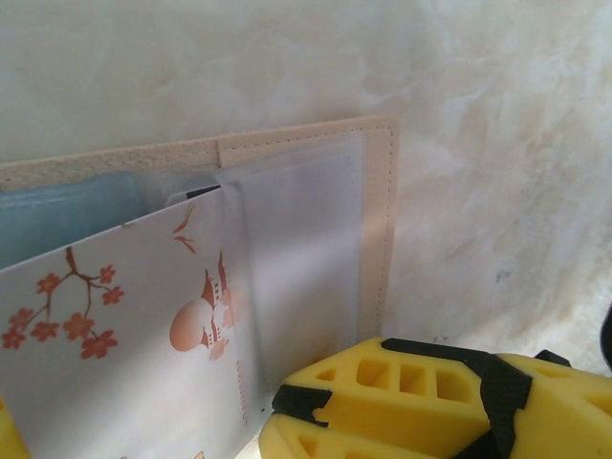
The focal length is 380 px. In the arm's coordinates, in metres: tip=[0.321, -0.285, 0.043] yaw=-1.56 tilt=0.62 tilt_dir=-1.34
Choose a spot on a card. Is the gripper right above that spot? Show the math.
Card: at (116, 344)
Spot straight below the gripper: (258, 327)
Gap right in the image ≈ -0.039 m
Gap up in the image ≈ 0.016 m (measured in the arm's xy plane; from this camera angle, the point appears below the landing spot)
Image right, in the arm's axes = (cos(yaw), sin(yaw)) = (cos(-1.56), sin(-1.56)) = (0.011, -1.000)
Image up, in the arm's axes = (-sin(yaw), cos(yaw)) = (1.000, 0.011)
Move = gap right × image right + gap up × image up = -0.039 × (0.011, -1.000) + 0.016 × (1.000, 0.011) = (0.016, 0.039) m
New position = tip + move = (0.321, -0.285) + (0.016, 0.039) = (0.337, -0.246) m
Length of the move = √(0.016² + 0.039²) = 0.042 m
Lined up (within 0.02 m)? 0.042 ≥ 0.02, so no
